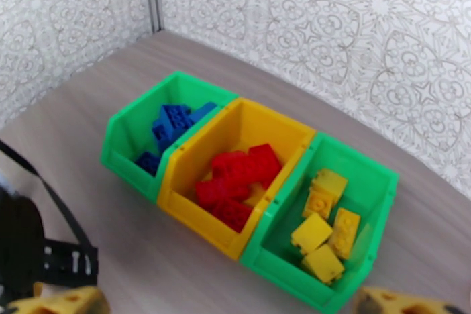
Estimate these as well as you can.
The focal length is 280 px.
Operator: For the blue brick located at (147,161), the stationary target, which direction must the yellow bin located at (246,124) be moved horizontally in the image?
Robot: left
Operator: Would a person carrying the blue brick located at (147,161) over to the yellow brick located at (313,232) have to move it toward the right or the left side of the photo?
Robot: right
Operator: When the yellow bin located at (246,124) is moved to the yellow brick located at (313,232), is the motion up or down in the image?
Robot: down
